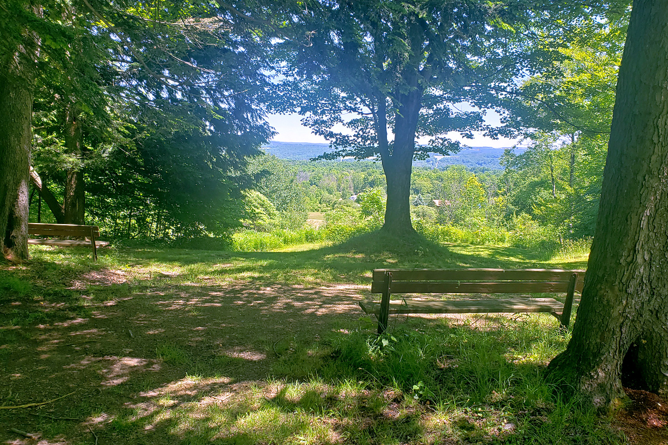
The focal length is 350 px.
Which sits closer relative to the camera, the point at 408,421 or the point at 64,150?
the point at 408,421

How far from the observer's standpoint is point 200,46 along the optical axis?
729 centimetres

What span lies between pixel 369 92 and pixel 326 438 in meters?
9.57

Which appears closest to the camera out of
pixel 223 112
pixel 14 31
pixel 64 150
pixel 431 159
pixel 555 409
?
pixel 555 409

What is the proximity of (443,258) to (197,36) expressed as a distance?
924cm

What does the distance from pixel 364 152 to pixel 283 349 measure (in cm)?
1205

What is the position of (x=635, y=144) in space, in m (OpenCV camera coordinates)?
(2.20, -0.57, 2.53)

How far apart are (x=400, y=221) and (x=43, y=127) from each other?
13.0 m

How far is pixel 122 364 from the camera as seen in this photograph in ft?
11.3

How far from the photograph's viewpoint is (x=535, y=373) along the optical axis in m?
2.89

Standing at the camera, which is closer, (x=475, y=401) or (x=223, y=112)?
(x=475, y=401)

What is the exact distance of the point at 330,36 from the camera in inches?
342

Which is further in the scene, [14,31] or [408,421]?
[14,31]

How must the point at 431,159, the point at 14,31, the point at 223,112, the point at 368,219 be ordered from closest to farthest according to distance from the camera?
the point at 14,31, the point at 223,112, the point at 431,159, the point at 368,219

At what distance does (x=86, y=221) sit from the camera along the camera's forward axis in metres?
15.6

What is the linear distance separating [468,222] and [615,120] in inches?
1517

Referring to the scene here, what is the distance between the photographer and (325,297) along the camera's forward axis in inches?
247

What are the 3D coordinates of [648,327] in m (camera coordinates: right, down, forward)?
(2.32, 0.77, 2.55)

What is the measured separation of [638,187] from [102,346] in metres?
5.18

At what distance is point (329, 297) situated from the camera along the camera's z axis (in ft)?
20.5

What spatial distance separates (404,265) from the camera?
34.3 feet

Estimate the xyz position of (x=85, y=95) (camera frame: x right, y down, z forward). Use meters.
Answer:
(-3.68, -1.87, 5.12)

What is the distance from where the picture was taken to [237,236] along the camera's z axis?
21.1m
